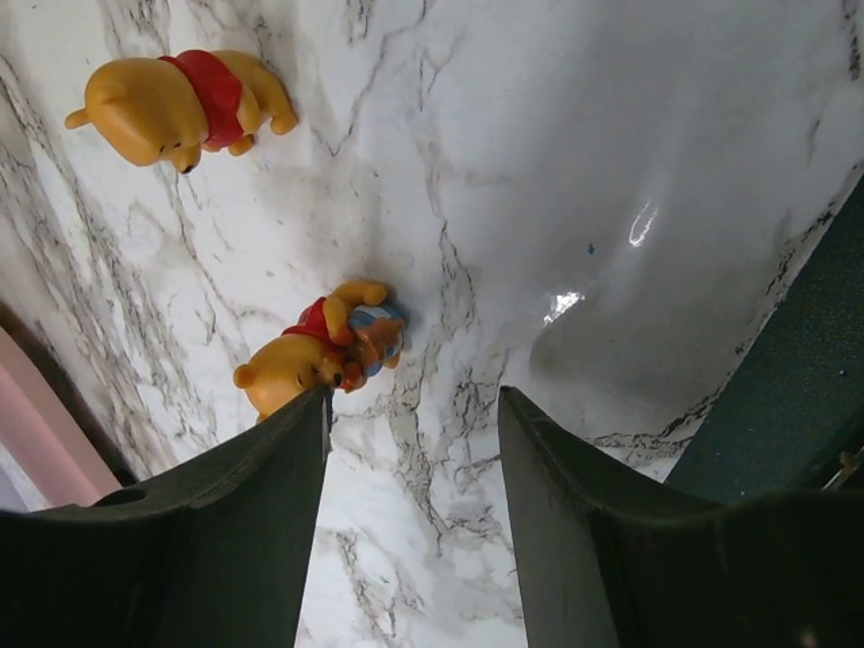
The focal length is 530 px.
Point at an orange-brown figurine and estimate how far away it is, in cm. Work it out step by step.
Position in the image: (166, 107)
Edges: (67, 127), (288, 98)
Span in the image = √((288 − 67)² + (127 − 98)²) = 223 px
True span ≈ 5.5 cm
Distance = focal length × true span ÷ span in the image = 530 × 5.5 ÷ 223 = 13.1 cm
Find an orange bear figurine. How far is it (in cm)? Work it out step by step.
Position in the image: (316, 351)
Edges: (247, 395), (395, 310)
Span in the image = √((395 − 247)² + (395 − 310)²) = 171 px
True span ≈ 5.0 cm
Distance = focal length × true span ÷ span in the image = 530 × 5.0 ÷ 171 = 15.5 cm
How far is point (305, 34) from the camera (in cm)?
13.9
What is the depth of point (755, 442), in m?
0.131
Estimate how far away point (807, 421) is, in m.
0.122
